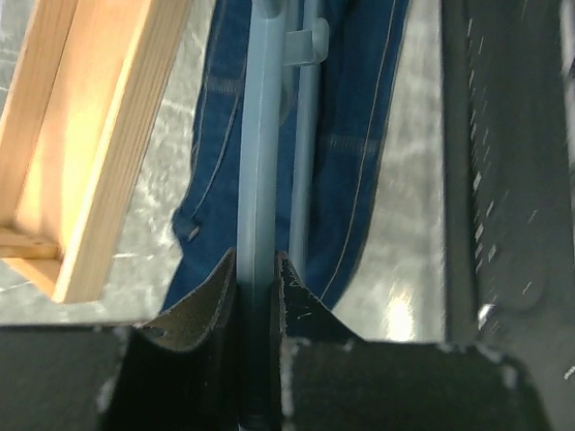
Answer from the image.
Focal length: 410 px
* **deeper object, the spot at x=169, y=104 vs the skirt near x=363, y=95:** spot at x=169, y=104
* **nearer item, the spot at x=328, y=83 vs the spot at x=18, y=5:** spot at x=328, y=83
* **depth diff the spot at x=337, y=179 - the spot at x=56, y=406 (millimetres):** 308
* **the spot at x=367, y=99-the spot at x=313, y=300 closer to camera:** spot at x=313, y=300
